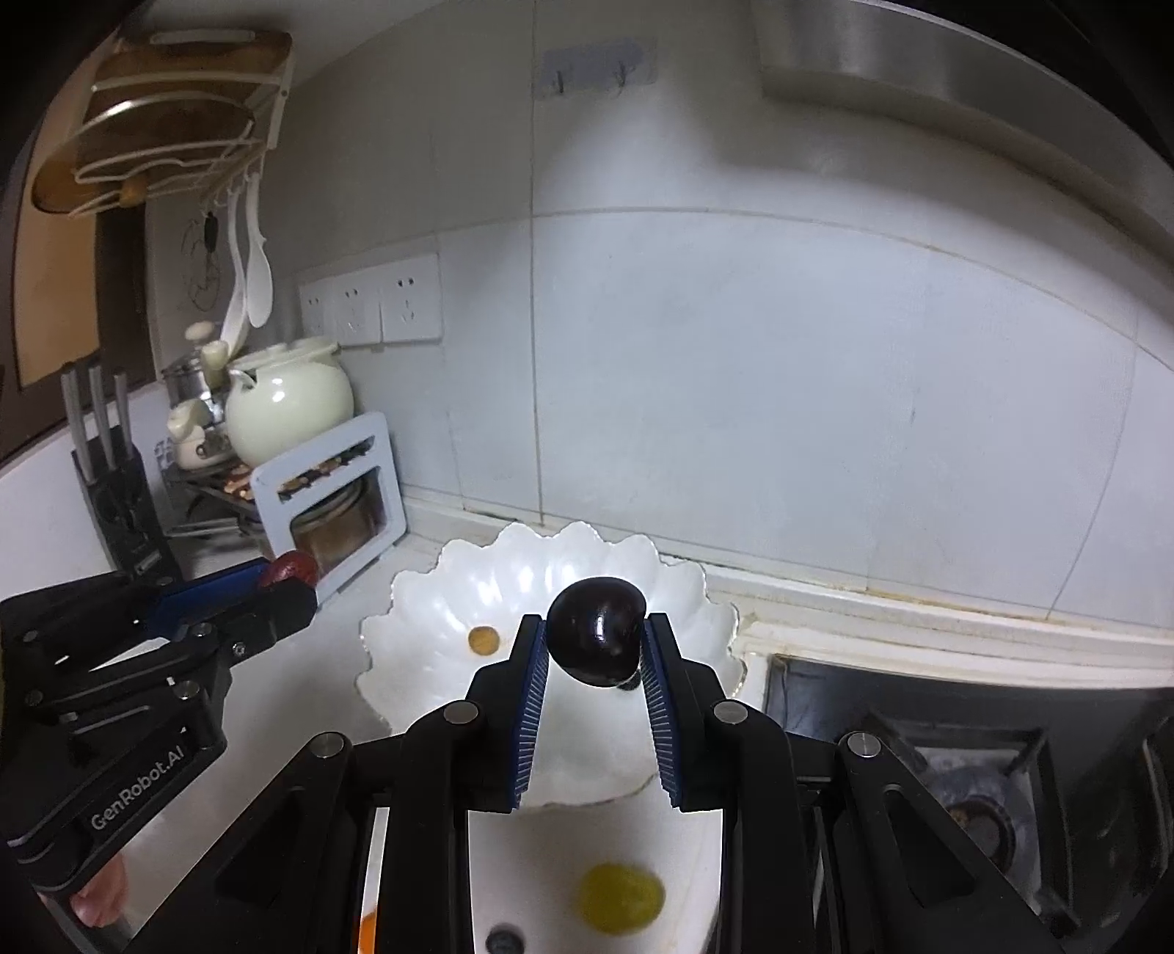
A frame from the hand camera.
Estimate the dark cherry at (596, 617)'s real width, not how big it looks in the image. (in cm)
2.5 cm
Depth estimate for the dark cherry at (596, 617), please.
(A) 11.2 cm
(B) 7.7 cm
A
